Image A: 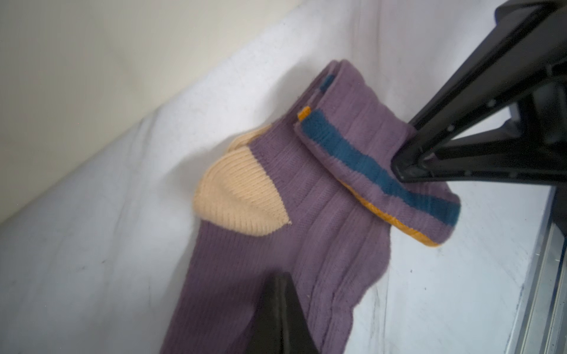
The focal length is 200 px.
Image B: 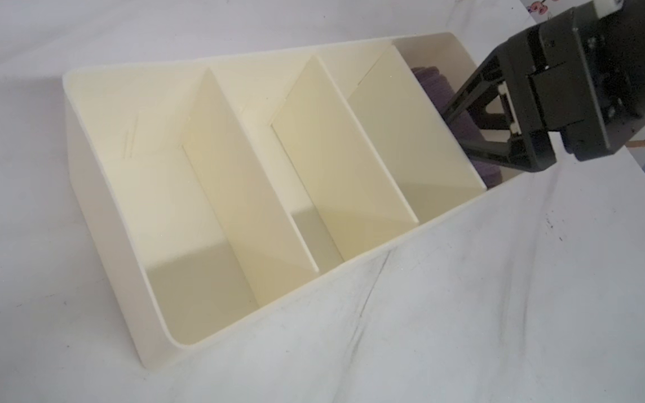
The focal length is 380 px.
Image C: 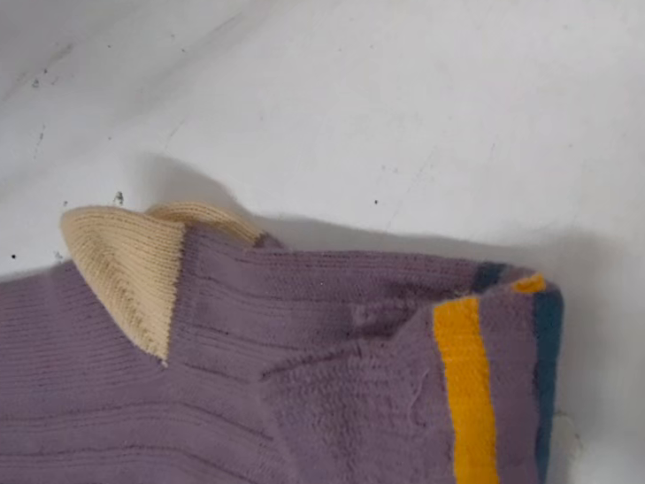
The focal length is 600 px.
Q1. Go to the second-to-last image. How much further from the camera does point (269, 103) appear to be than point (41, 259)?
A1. 8.9cm

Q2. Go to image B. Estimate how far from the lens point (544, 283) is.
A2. 37.4cm

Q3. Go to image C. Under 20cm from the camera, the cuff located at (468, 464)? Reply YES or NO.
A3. YES

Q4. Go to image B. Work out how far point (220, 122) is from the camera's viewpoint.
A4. 19.8cm

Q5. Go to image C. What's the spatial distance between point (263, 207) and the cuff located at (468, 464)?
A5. 9.2cm

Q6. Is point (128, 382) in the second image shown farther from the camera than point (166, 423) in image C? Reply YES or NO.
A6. NO

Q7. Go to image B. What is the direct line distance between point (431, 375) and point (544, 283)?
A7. 16.7cm

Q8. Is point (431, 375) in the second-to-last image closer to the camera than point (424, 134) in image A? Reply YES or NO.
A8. NO

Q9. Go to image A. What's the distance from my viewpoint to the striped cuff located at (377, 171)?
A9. 9.4cm

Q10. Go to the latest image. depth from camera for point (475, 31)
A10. 13.5cm

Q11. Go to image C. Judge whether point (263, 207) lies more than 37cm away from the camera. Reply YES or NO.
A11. NO

